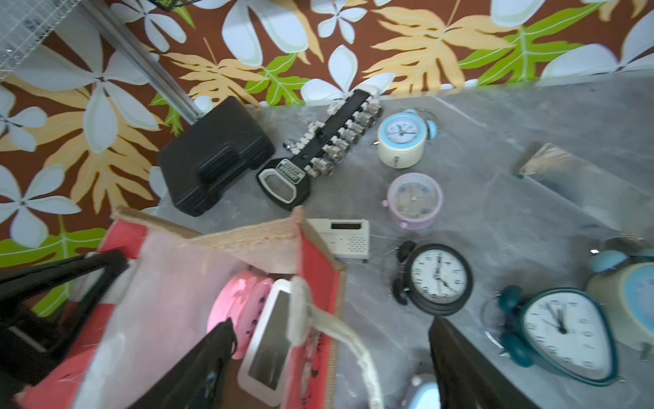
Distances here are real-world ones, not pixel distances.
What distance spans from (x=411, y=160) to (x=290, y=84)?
35.2cm

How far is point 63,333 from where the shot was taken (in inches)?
6.63

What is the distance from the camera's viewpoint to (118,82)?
0.52 meters

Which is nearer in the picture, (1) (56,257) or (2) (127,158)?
(1) (56,257)

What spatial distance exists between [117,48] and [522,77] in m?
0.87

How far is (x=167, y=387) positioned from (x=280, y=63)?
58.2cm

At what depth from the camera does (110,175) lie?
0.51m

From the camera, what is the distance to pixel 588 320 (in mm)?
246

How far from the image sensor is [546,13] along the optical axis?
36.7 centimetres

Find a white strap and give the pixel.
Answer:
[301, 312]

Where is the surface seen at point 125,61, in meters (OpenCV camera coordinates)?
(-0.467, -0.310, 0.535)

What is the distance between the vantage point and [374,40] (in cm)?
44.7

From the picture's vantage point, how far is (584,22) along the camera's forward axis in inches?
14.50

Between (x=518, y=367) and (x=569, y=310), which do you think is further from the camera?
(x=518, y=367)

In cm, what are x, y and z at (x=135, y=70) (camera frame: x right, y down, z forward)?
(-46.3, -30.4, 55.6)

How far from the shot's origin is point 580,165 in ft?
1.09

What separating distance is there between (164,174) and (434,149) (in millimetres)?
565

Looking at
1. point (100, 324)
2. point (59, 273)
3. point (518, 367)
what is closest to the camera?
point (59, 273)
